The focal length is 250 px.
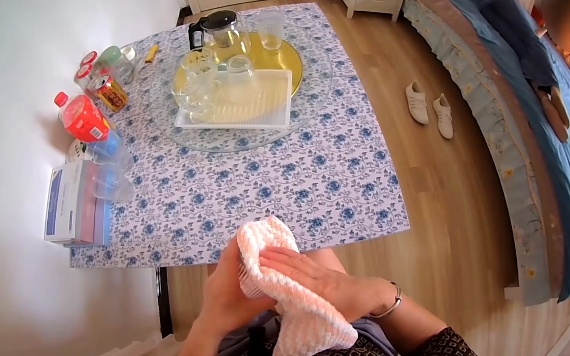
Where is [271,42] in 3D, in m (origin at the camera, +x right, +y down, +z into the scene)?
(-0.028, -0.359, 0.585)

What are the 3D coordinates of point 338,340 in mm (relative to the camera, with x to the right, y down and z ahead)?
(62, 173, 221)

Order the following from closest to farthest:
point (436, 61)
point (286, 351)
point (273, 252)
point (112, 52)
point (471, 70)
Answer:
point (286, 351)
point (273, 252)
point (112, 52)
point (471, 70)
point (436, 61)

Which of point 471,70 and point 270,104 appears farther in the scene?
point 471,70

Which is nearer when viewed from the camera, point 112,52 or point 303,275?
point 303,275

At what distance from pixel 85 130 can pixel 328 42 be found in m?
0.68

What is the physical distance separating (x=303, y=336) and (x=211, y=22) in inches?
24.34

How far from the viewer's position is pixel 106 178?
47.1 cm

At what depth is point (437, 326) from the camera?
0.25 m

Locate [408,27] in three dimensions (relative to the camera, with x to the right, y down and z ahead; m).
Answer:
(1.077, -1.280, 1.632)

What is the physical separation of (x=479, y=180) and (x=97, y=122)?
5.750 feet

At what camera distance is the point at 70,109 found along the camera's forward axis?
39.9cm

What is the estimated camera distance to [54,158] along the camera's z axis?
427 mm

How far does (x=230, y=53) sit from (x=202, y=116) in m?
0.21

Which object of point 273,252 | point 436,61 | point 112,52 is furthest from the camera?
point 436,61

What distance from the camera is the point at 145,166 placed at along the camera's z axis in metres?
0.51

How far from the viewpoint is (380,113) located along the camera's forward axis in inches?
51.84

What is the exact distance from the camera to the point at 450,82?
51.87 inches

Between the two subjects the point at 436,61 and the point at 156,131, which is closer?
the point at 156,131

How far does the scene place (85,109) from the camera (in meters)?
0.39

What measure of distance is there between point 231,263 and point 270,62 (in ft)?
1.82

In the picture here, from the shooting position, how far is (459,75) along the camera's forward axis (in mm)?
1237

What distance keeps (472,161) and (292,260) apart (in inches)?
57.79
